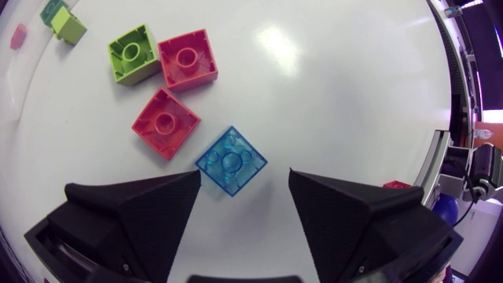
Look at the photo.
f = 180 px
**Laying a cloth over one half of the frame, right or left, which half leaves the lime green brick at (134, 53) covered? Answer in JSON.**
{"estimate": "left"}

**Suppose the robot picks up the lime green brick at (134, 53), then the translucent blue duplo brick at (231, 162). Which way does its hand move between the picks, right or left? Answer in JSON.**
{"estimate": "right"}

